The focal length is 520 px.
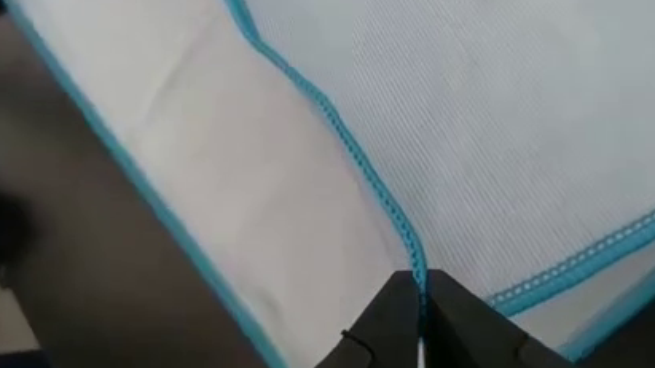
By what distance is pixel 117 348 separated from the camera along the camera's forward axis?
27.4 cm

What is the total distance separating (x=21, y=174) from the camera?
1.026 ft

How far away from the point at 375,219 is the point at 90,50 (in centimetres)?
18.3

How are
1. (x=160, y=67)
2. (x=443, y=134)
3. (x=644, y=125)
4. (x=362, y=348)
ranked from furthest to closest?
1. (x=160, y=67)
2. (x=443, y=134)
3. (x=644, y=125)
4. (x=362, y=348)

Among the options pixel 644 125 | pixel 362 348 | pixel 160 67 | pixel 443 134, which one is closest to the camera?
pixel 362 348

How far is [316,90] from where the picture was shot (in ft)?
0.68

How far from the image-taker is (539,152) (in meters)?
0.17

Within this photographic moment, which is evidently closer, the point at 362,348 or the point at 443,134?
the point at 362,348

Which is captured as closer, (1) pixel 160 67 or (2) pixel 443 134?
(2) pixel 443 134

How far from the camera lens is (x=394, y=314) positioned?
0.261 feet

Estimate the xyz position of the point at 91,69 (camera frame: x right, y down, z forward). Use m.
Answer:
(-0.121, -0.059, 0.278)

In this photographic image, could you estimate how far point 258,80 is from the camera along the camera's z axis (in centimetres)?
22.3

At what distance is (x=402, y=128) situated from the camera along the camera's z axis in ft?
0.62

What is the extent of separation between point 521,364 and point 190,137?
0.21 meters

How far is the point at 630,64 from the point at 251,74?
0.477ft

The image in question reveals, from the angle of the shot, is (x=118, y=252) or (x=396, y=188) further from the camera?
(x=118, y=252)

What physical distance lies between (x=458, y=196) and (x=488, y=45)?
0.174 feet

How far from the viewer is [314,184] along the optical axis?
210mm

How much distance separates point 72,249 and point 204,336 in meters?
0.10

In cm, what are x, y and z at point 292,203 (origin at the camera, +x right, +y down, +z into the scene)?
(-1.4, 0.8, 21.6)

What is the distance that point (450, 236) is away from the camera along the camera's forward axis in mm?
181

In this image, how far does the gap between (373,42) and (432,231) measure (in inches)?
2.94

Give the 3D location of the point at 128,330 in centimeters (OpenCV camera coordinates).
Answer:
(-10.2, 7.5, 26.9)
